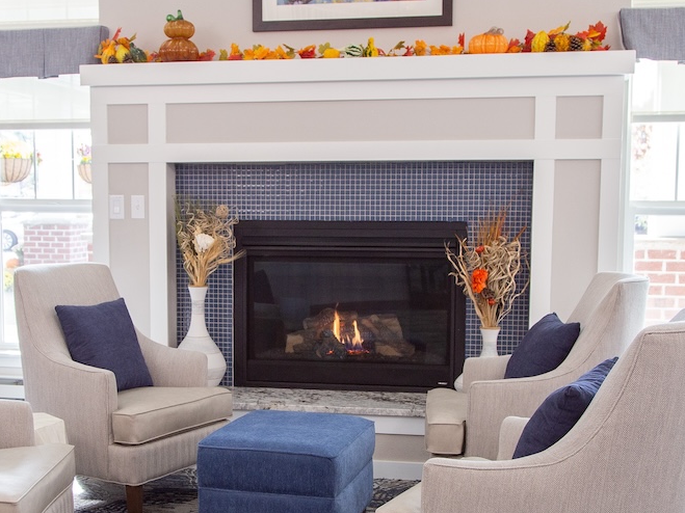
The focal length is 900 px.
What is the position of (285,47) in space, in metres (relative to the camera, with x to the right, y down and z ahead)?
(-0.29, -1.04, 4.58)

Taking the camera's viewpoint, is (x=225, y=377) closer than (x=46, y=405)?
No

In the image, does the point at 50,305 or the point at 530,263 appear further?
the point at 530,263

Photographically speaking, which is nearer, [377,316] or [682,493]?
[682,493]

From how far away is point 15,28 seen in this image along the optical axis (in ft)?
16.0

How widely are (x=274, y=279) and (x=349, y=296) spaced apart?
405mm

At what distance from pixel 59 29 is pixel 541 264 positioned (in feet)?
9.01

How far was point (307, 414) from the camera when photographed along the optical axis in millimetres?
3347

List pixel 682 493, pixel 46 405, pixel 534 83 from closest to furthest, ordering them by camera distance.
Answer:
pixel 682 493
pixel 46 405
pixel 534 83

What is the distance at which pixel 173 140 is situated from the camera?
4.54 m

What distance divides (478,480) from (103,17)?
3594 millimetres

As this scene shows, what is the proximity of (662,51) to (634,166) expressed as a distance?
1.89 feet

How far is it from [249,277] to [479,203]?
124 cm

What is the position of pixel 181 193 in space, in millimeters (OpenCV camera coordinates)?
(-860, -329, 4773)

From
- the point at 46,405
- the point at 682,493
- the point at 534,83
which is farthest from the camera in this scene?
the point at 534,83

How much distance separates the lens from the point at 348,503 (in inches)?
117

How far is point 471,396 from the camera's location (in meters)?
3.44

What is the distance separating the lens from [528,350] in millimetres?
3603

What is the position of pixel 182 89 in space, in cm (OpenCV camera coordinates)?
(-80, -83, 451)

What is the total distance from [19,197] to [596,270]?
3117 mm

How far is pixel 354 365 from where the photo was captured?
464 centimetres

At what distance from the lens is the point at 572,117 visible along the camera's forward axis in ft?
14.2

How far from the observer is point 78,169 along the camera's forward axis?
4.98 meters
